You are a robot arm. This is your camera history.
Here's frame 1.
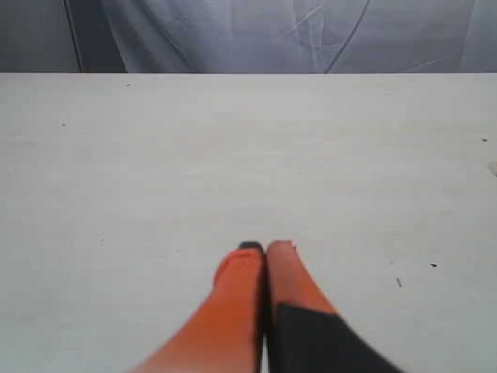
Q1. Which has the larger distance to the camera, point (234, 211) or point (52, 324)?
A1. Point (234, 211)

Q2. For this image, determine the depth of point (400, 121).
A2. 563 mm

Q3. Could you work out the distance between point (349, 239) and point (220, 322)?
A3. 330 mm

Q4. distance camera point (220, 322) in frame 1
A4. 81 mm

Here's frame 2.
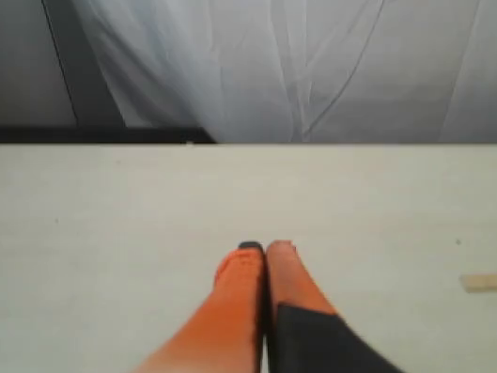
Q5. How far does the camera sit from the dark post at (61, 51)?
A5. 997 mm

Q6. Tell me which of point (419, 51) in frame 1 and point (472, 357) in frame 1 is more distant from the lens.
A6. Point (419, 51) in frame 1

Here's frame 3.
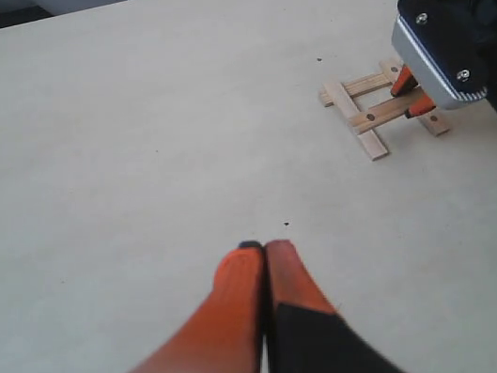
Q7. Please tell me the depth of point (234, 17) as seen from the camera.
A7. 603 mm

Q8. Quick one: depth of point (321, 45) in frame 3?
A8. 568 mm

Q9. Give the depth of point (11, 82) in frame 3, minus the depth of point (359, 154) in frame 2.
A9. -147 mm

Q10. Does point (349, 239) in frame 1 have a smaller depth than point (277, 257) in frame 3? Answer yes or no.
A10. No

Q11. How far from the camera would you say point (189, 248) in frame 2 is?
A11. 560 mm

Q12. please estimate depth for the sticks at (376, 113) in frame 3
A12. 449 mm

